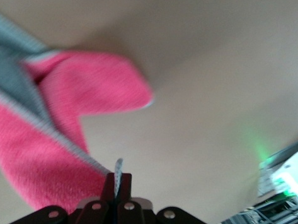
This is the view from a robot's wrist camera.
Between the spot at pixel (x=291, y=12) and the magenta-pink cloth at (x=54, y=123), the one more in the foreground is the magenta-pink cloth at (x=54, y=123).
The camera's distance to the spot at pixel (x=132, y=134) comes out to 30.4 centimeters.
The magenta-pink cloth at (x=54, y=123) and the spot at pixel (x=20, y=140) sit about 2.9 centimeters from each other.
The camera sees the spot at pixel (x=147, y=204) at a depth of 13.2 centimeters.
